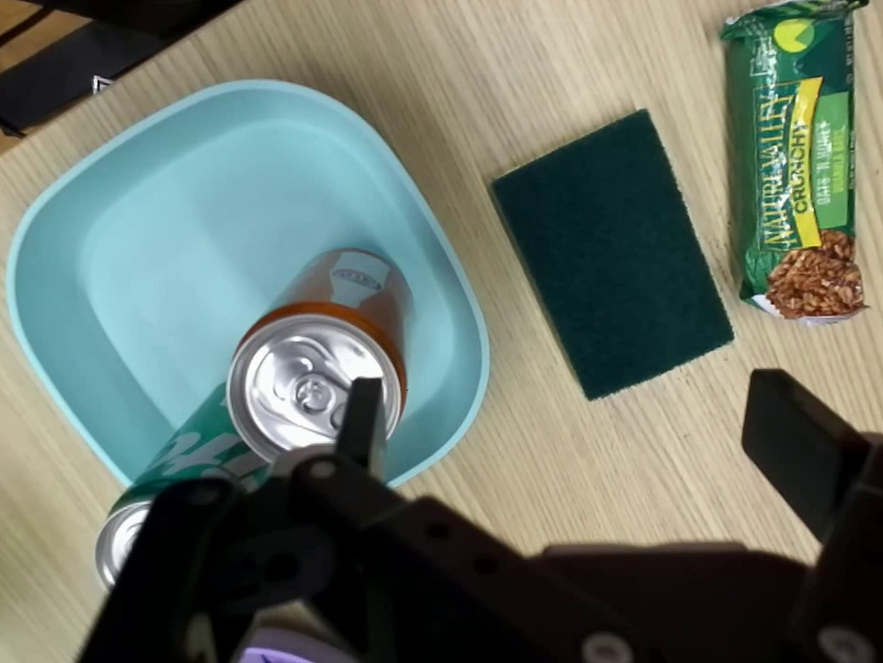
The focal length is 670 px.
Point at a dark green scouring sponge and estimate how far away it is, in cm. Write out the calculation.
Pixel: (590, 203)
Opposite edges: (566, 145), (669, 368)
Apparent span = √((669 - 566)² + (368 - 145)²) = 246 px
Real span ≈ 10.9 cm
Depth = focal length · real span / apparent span = 670 · 10.9 / 246 = 29.7 cm
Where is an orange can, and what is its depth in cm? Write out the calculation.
Pixel: (325, 342)
Opposite edges: (237, 349), (403, 359)
Apparent span = √((403 - 237)² + (359 - 349)²) = 166 px
Real span ≈ 5.1 cm
Depth = focal length · real span / apparent span = 670 · 5.1 / 166 = 20.6 cm
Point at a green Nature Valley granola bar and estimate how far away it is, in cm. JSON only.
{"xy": [790, 40], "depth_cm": 25.7}
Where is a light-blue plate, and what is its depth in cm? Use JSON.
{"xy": [251, 180], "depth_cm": 29.6}
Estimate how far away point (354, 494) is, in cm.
10.3
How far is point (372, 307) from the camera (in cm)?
22.3
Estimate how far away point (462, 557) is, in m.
0.083
